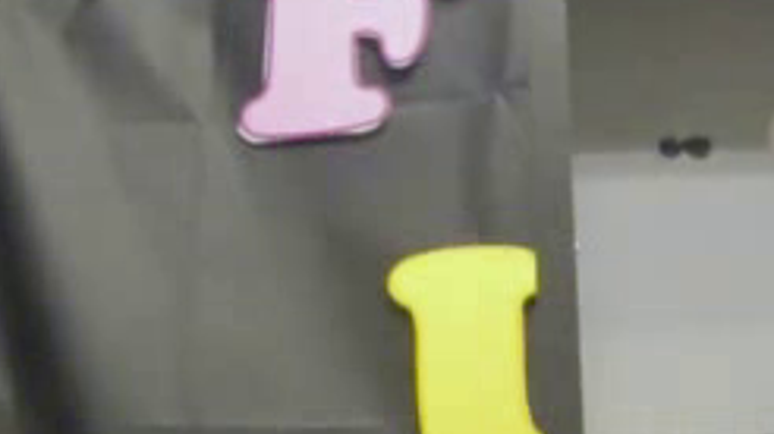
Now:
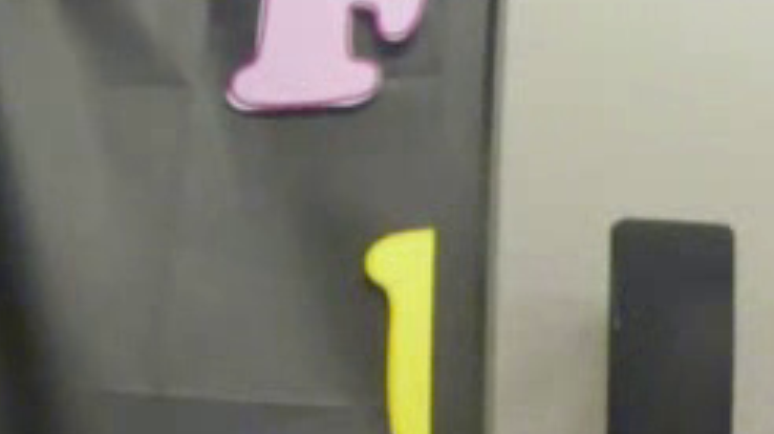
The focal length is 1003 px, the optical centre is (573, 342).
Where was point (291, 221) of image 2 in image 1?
[309, 249]
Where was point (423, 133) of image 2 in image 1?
[434, 157]
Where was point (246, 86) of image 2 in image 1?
[256, 118]
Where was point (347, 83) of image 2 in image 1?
[357, 110]
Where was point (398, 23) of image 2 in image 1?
[402, 50]
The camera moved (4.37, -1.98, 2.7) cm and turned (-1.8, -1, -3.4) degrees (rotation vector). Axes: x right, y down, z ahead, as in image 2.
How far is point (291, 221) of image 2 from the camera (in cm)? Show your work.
Same point in image 1: (309, 249)
Lens distortion: too large to triangulate
Depth by eye ≈ 103.7 cm
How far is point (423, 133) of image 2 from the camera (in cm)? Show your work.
Same point in image 1: (434, 157)
Lens distortion: too large to triangulate
Depth by eye ≈ 106.8 cm
